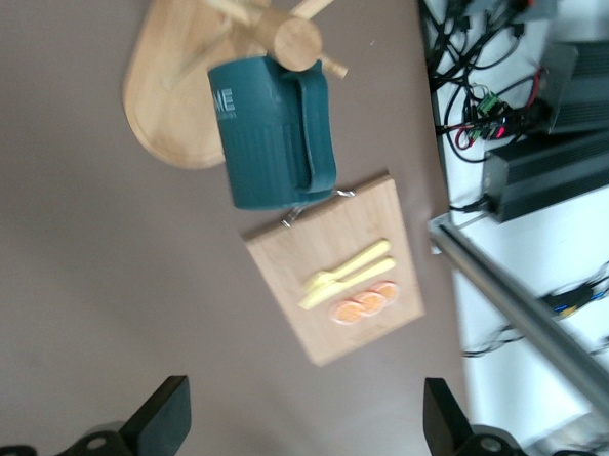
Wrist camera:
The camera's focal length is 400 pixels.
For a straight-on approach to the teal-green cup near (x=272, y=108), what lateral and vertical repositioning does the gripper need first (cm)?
Left: 2.5 cm, up: 14.0 cm.

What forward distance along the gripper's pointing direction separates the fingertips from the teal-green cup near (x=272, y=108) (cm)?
8.3 cm.

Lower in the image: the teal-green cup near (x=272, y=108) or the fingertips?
The fingertips.

